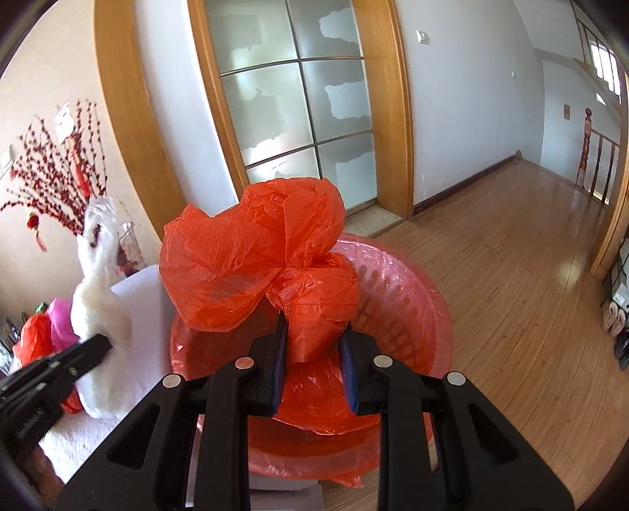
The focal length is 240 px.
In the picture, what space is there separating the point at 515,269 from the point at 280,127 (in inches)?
59.80

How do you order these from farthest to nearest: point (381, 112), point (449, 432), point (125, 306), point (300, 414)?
point (381, 112)
point (125, 306)
point (300, 414)
point (449, 432)

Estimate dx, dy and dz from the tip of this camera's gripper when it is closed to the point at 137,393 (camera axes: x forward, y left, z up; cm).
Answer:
(5.2, 19.5, -11.5)

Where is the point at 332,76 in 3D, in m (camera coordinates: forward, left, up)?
(1.094, -0.104, 1.016)

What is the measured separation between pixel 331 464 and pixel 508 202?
2.250 m

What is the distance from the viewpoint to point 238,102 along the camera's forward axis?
37.71 inches

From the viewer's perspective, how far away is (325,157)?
1.356 metres

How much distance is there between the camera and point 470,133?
1.506m

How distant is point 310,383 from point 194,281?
6.9 cm

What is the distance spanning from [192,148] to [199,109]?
148mm

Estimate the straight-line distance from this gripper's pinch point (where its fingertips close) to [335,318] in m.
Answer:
0.038

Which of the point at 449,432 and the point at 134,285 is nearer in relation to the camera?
the point at 449,432

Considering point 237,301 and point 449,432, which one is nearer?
point 449,432

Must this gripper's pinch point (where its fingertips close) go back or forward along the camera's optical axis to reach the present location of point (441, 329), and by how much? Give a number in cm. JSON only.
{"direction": "forward", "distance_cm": 5.6}

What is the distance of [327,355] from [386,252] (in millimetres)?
199

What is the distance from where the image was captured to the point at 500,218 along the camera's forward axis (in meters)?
1.392

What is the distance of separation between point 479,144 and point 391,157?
1115 mm

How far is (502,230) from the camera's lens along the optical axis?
1.289 meters

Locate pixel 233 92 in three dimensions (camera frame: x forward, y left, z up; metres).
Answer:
(0.921, 0.383, 0.779)

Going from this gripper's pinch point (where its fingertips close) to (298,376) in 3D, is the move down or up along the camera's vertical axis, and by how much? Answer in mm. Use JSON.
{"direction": "down", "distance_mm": 18}

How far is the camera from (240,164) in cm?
84.4

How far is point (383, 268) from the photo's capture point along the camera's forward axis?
0.283 meters

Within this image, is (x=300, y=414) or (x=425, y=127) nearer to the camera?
(x=300, y=414)

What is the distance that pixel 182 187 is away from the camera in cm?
78.4

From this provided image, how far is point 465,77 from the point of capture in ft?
3.880

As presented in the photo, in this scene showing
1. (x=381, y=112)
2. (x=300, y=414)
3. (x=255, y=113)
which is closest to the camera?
(x=300, y=414)

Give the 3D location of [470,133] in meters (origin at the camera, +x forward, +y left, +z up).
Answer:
(1.496, -1.282, 1.007)
